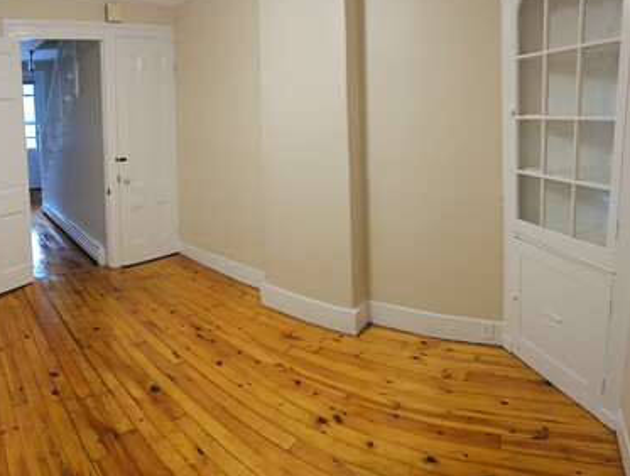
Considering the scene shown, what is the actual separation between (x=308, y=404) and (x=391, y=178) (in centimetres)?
142

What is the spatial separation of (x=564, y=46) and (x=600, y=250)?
97 centimetres

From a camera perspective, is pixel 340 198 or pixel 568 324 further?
pixel 340 198

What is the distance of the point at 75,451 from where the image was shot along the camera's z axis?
71.2 inches

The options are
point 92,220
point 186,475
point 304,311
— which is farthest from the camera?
point 92,220

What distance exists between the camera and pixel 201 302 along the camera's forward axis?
3.37 m

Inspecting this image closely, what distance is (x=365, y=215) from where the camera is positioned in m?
2.87

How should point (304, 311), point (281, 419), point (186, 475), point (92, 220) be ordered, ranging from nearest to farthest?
point (186, 475) < point (281, 419) < point (304, 311) < point (92, 220)

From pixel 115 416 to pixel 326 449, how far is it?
103 centimetres

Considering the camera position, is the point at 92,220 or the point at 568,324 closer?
the point at 568,324

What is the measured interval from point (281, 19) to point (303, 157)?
925mm

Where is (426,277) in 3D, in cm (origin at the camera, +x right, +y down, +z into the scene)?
(66, 23, 282)

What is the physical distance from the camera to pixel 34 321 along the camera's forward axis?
9.68 feet

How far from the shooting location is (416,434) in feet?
6.67

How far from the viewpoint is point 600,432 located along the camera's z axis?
2086mm

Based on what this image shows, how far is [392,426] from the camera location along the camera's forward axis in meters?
2.08

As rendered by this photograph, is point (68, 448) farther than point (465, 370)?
No

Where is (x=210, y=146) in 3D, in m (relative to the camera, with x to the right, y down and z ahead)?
(-1.01, -0.87, 3.88)

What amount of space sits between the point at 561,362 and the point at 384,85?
1.76 metres

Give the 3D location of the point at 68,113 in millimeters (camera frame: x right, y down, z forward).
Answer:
(-3121, -1566, 4956)

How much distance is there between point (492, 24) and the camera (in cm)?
239

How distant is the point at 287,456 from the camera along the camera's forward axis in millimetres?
1870

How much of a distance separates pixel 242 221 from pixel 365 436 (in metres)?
2.18
